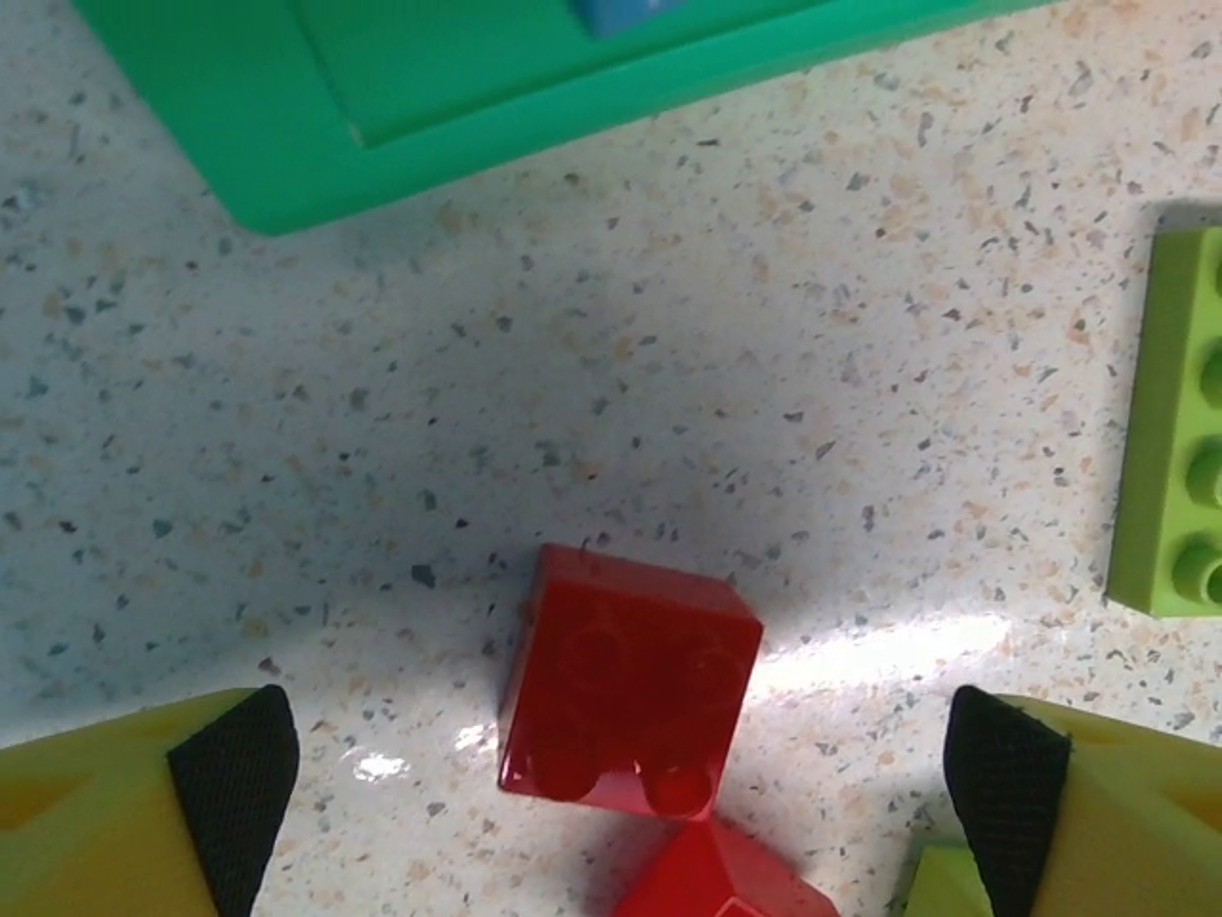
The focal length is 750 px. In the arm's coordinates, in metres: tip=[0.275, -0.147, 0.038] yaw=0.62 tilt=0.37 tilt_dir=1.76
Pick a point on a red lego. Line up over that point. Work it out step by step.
Red lego: at (625, 692)
Where the gripper would land: (612, 702)
Offset right in the image ≈ 0.001 m
Offset up in the image ≈ 0.002 m
Image right, in the arm's axes = (cos(yaw), sin(yaw)) = (cos(0.62), sin(0.62)) = (0.814, 0.581)
Image up, in the arm's axes = (-sin(yaw), cos(yaw)) = (-0.581, 0.814)
Move = offset right · image right + offset up · image up = 0.001 · (0.814, 0.581) + 0.002 · (-0.581, 0.814) = (0.000, 0.002) m
Goal = tip + move = (0.275, -0.147) + (0.000, 0.002) = (0.275, -0.145) m
Length of the move = √(0.000² + 0.002²) = 0.002 m
Lined up before the move (within 0.02 m)? 0.002 < 0.02, so yes
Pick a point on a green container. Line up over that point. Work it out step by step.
Green container: at (319, 109)
Where the gripper would land: (612, 702)
Offset right in the image ≈ -0.031 m
Offset up in the image ≈ 0.069 m
Image right, in the arm's axes = (cos(yaw), sin(yaw)) = (cos(0.62), sin(0.62)) = (0.814, 0.581)
Image up, in the arm's axes = (-sin(yaw), cos(yaw)) = (-0.581, 0.814)
Move = offset right · image right + offset up · image up = -0.031 · (0.814, 0.581) + 0.069 · (-0.581, 0.814) = (-0.065, 0.038) m
Goal = tip + move = (0.275, -0.147) + (-0.065, 0.038) = (0.210, -0.109) m
Length of the move = √((-0.065)² + 0.038²) = 0.075 m
Lined up before the move (within 0.02 m)? 0.075 ≥ 0.02, so no
